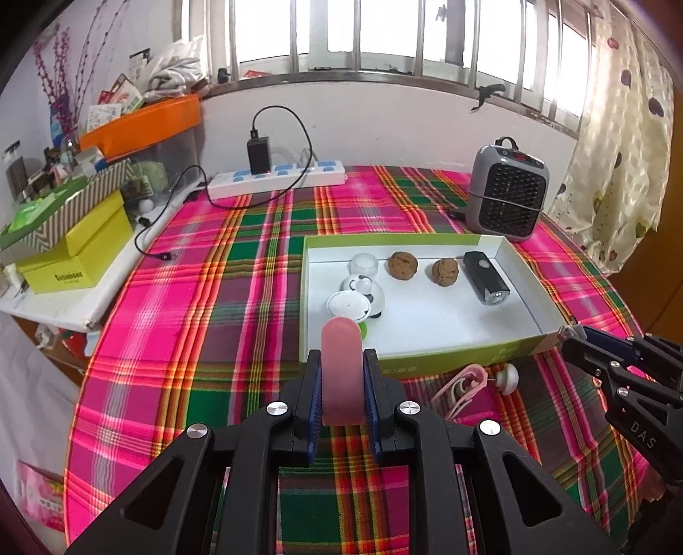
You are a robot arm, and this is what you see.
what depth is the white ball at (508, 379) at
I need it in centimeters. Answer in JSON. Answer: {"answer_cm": 16}
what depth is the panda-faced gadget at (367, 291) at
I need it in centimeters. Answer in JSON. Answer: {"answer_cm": 23}
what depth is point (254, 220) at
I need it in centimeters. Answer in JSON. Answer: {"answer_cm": 36}
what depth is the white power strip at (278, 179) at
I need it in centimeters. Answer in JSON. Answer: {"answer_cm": 42}
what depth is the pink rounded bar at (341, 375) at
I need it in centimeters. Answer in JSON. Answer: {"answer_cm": 10}
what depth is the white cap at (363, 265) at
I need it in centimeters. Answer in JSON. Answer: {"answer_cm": 25}
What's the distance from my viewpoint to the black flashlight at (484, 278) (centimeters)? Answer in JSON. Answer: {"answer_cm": 24}
